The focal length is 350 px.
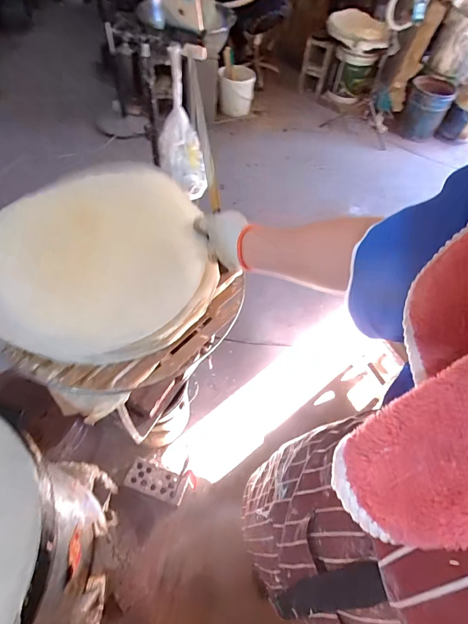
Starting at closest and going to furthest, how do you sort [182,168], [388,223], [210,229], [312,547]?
[388,223]
[312,547]
[210,229]
[182,168]

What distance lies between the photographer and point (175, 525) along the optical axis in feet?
3.802

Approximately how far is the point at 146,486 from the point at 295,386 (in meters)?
0.754

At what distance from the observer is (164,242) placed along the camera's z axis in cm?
62.5

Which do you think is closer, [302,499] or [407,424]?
[407,424]

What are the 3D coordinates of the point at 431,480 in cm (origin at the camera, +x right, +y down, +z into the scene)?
(7.9, 6.7, 14.1)

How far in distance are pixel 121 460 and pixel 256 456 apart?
1.618ft

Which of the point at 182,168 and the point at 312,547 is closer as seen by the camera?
the point at 312,547

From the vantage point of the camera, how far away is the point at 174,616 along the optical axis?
3.415 ft

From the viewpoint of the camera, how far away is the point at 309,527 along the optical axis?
0.408 meters

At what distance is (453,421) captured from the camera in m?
0.127

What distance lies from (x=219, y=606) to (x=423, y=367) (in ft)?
4.053

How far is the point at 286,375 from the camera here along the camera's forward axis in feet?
5.209

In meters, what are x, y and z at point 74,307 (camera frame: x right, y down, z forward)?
(-0.251, -0.007, 0.553)

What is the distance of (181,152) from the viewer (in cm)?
90.9

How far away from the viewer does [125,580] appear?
1.071 metres

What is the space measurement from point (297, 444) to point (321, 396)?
100.1 centimetres

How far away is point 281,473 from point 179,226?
452mm

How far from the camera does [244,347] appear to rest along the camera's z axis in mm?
1551

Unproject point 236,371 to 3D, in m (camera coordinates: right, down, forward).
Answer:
(0.009, 0.255, 1.509)

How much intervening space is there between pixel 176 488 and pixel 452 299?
3.820 feet

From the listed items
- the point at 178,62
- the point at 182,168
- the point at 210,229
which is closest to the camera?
the point at 210,229

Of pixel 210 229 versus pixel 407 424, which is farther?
pixel 210 229
